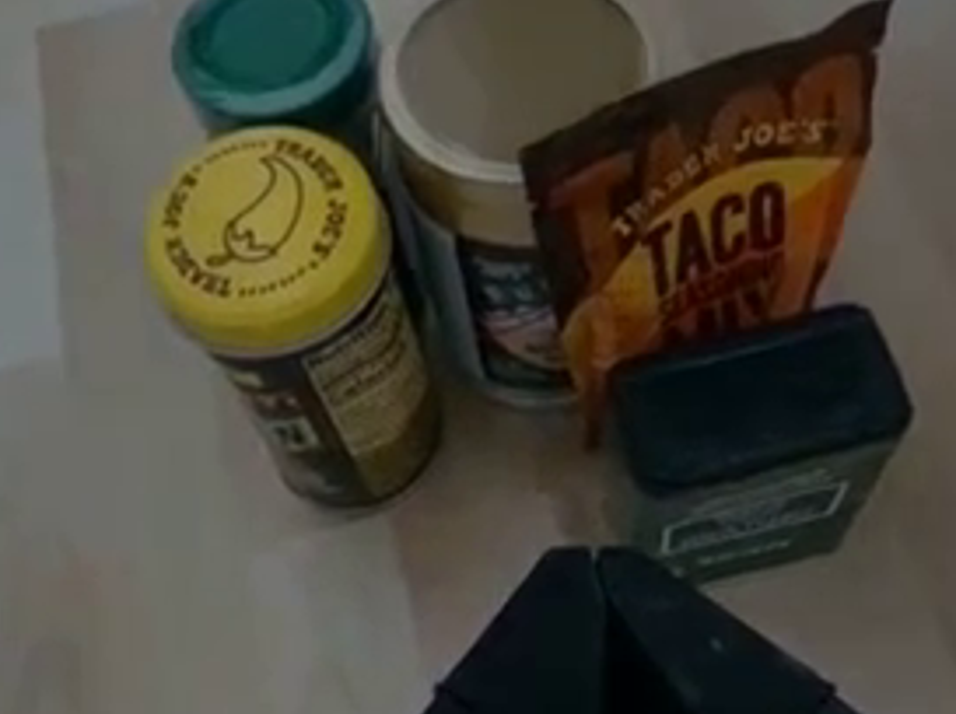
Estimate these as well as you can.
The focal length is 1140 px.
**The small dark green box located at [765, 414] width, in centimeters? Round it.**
6 cm

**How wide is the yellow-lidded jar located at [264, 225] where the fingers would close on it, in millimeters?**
42 mm

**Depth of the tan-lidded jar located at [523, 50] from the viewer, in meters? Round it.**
0.24 m

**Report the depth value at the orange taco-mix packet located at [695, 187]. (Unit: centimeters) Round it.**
24 cm

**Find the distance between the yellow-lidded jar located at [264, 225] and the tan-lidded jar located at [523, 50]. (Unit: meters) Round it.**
0.07 m

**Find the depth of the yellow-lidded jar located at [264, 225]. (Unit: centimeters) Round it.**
23 cm

